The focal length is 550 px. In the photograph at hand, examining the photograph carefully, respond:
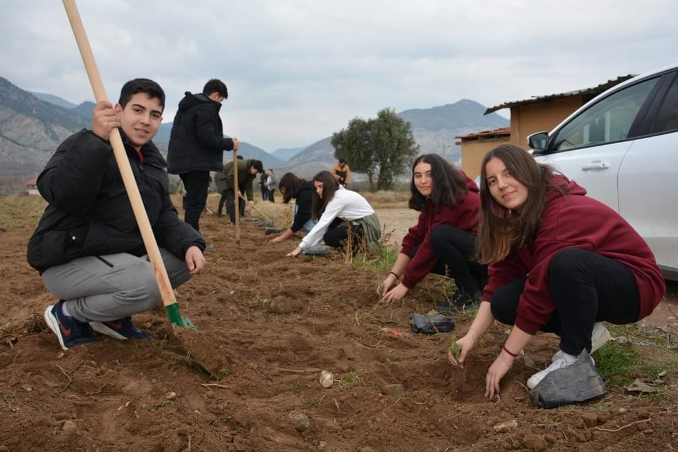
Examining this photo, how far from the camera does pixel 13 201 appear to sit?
16.2 m

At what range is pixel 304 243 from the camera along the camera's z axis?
587cm

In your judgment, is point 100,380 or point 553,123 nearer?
point 100,380

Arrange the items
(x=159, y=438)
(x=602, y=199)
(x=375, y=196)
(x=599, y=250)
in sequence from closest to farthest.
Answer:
(x=159, y=438), (x=599, y=250), (x=602, y=199), (x=375, y=196)

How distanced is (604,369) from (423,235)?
1823 millimetres

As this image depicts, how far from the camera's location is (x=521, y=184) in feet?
7.82

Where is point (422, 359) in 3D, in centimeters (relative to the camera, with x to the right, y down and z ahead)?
(44, 70, 289)

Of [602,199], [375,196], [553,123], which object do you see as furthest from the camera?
[375,196]

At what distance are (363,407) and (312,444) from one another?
1.08 ft

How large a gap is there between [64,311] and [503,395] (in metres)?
2.21

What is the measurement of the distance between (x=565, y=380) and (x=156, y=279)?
76.7 inches

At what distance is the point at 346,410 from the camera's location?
7.76 ft

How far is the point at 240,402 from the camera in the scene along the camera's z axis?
234 centimetres

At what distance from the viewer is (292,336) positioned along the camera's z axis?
129 inches

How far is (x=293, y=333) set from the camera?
11.1ft

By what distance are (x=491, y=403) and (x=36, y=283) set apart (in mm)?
3929

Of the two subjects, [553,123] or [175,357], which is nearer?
[175,357]

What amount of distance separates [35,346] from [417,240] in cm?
264

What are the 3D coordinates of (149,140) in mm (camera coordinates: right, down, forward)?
(-1046, -470, 3059)

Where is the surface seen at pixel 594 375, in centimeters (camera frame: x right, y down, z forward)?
(108, 63, 234)

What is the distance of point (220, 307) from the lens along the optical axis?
4027 millimetres

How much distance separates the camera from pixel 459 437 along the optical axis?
214 cm
